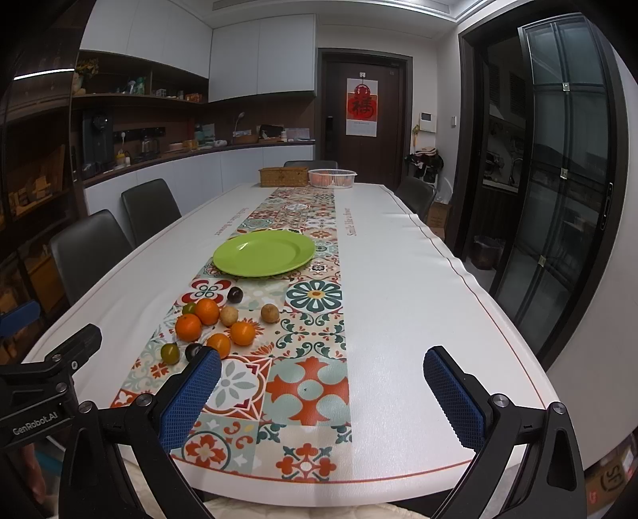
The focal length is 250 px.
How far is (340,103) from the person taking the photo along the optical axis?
2.134 meters

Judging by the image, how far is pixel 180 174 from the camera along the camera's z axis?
139.8cm

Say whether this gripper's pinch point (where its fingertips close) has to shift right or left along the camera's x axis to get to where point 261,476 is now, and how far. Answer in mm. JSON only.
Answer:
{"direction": "left", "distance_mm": 56}

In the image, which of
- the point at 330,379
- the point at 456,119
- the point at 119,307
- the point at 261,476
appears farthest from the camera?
the point at 456,119

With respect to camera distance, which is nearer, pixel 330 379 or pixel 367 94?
pixel 330 379

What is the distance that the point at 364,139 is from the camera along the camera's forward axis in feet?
7.644

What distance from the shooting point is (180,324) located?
0.289 metres

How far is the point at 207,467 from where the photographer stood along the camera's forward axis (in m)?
0.158

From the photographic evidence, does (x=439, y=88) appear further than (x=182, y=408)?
Yes

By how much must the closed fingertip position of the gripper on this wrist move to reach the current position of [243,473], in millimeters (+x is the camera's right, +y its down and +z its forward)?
(-73, 143, 31)

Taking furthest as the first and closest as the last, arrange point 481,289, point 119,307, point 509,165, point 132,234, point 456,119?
point 509,165
point 456,119
point 132,234
point 481,289
point 119,307

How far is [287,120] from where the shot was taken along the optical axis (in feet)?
6.815

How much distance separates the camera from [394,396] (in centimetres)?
24.1

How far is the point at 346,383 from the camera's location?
258mm

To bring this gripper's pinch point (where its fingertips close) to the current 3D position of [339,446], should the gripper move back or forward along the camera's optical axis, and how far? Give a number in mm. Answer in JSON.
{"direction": "forward", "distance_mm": 62}

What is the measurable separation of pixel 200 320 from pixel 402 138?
8.613ft

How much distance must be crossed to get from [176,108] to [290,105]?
113.1 cm

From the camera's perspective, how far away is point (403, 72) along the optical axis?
6.012 ft

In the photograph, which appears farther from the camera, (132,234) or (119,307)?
(132,234)

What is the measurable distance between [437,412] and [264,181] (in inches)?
50.76

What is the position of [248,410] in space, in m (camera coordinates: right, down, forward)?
(-0.078, 0.142, 0.221)

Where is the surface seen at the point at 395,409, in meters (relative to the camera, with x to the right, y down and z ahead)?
(0.078, 0.143, 0.226)

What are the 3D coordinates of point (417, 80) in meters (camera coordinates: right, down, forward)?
(0.967, -1.988, 1.794)

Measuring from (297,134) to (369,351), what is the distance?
7.722 feet

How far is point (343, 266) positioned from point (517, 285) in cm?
137.3

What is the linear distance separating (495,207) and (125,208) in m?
2.772

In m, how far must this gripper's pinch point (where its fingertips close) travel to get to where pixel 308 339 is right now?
0.200
